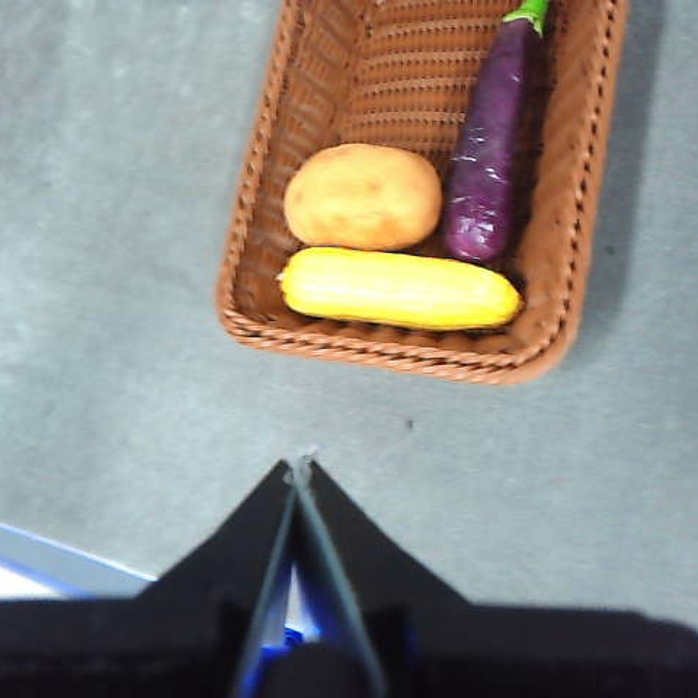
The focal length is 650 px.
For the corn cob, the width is 0.039 meters.
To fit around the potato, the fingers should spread 0.056 meters.
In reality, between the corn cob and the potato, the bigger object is the corn cob.
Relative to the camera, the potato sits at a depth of 0.348 meters.
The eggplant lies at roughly 0.347 meters from the camera.
